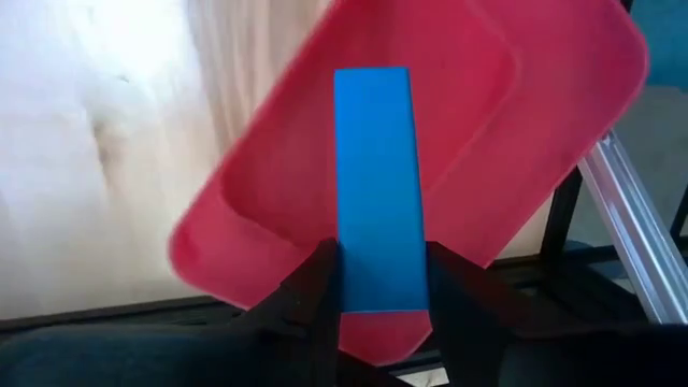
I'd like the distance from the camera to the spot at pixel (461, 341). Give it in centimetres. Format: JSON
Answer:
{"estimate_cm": 7.1}
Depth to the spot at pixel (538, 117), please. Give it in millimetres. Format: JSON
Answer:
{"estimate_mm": 183}
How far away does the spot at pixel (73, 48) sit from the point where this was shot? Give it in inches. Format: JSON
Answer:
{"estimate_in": 5.9}
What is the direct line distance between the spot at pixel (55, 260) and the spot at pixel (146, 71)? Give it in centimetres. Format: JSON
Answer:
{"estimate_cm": 11.2}
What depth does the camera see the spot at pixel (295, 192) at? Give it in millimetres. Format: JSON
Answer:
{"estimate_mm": 197}
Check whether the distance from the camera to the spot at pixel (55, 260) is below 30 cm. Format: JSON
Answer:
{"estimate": true}
